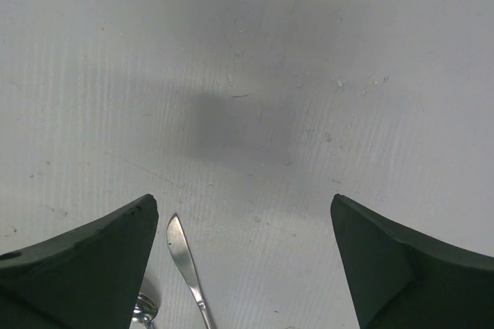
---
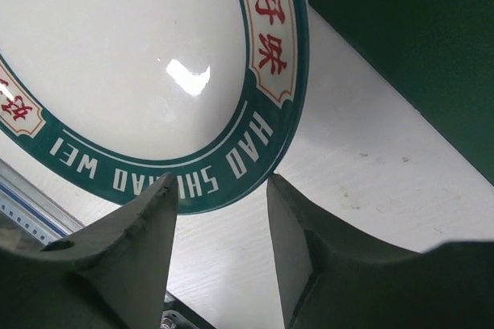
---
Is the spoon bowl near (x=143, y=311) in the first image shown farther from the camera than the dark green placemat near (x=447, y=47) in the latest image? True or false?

True

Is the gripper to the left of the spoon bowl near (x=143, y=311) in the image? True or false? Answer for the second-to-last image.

False

